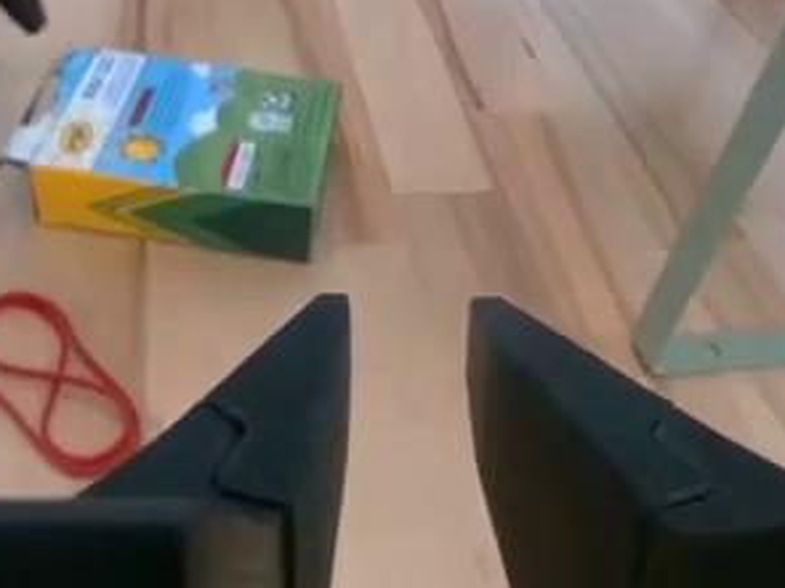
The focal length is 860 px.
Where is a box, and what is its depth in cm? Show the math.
Pixel: (168, 150)
Edges: (19, 127), (322, 171)
Size in the image = √((322 - 19)² + (171 - 127)²) = 306 px
Actual size ≈ 10.5 cm
Distance = focal length × actual size / size in the image = 860 × 10.5 / 306 = 29.5 cm
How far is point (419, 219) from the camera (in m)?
0.325
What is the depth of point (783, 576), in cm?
4.4
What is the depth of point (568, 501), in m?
0.072
